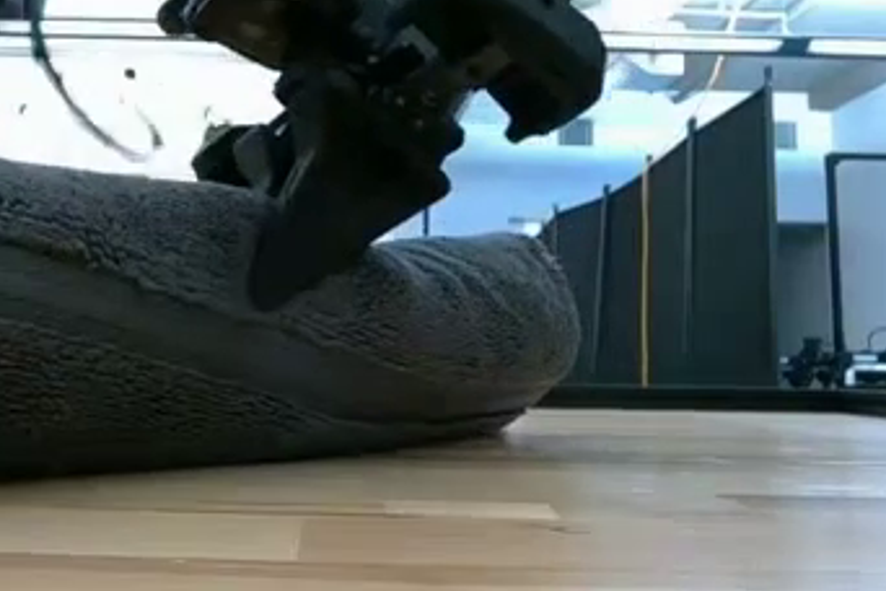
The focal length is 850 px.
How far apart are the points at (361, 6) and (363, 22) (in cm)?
0.8
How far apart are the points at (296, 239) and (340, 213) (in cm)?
1.9
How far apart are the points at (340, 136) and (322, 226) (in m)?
0.031
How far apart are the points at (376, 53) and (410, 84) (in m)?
0.023
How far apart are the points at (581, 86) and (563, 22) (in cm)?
2.0
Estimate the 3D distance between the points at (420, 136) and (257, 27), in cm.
7.7
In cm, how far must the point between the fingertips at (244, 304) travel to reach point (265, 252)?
1.9
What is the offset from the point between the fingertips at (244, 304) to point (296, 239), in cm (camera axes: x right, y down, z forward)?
1.7, -2.1, 0.0
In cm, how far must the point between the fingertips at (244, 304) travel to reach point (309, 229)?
3.3
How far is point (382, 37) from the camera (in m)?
0.297
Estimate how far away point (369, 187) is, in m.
0.294
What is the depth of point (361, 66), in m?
0.304
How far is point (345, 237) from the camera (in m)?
0.284
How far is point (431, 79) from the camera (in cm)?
27.3
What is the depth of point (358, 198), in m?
0.291
